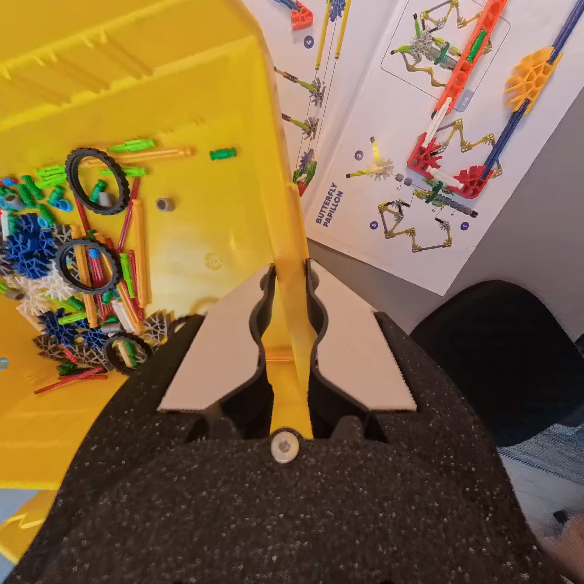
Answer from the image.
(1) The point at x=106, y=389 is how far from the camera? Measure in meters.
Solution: It's roughly 0.228 meters from the lens.
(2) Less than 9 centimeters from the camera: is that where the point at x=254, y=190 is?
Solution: No
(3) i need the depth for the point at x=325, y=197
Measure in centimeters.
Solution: It's roughly 20.1 centimeters from the lens.
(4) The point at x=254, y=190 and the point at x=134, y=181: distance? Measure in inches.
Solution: 3.6 inches or so.
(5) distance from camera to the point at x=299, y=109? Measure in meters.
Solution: Roughly 0.181 meters.
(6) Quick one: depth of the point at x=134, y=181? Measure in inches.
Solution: Roughly 7.1 inches.
